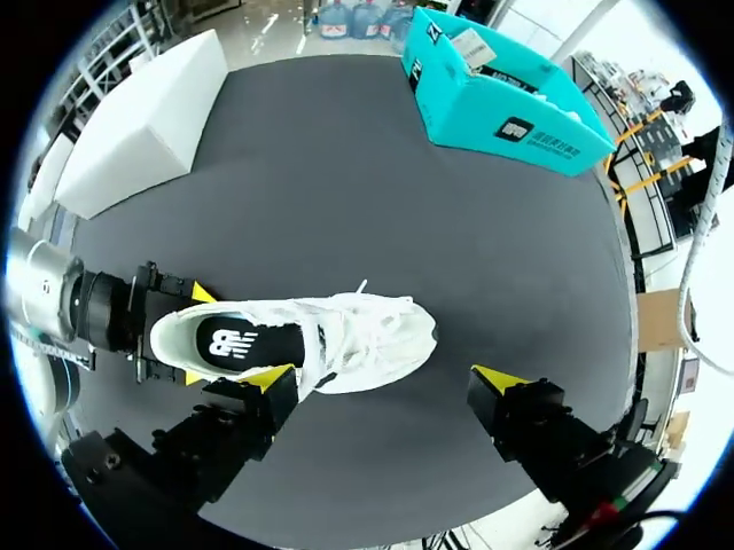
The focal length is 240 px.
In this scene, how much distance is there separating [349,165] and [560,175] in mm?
463

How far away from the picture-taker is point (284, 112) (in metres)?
0.302

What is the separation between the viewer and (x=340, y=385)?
229 mm

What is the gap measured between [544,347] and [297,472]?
1.386 ft

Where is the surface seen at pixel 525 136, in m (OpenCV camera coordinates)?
(0.239, -0.245, 0.300)

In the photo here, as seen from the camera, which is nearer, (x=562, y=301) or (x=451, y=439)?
(x=451, y=439)

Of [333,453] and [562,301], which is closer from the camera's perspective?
[333,453]

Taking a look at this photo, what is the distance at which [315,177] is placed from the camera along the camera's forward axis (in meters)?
0.297

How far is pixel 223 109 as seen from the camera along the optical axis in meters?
0.284

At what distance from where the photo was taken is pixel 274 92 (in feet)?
1.001

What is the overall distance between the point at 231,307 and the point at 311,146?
0.828ft

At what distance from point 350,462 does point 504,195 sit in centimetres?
46.7

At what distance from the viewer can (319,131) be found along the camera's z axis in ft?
1.008

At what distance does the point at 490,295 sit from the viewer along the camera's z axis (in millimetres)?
319

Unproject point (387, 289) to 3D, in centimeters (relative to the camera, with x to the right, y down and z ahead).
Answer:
(0.4, 0.9, 29.4)

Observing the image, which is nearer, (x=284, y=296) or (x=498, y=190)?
(x=284, y=296)

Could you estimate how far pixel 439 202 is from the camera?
32.4 cm
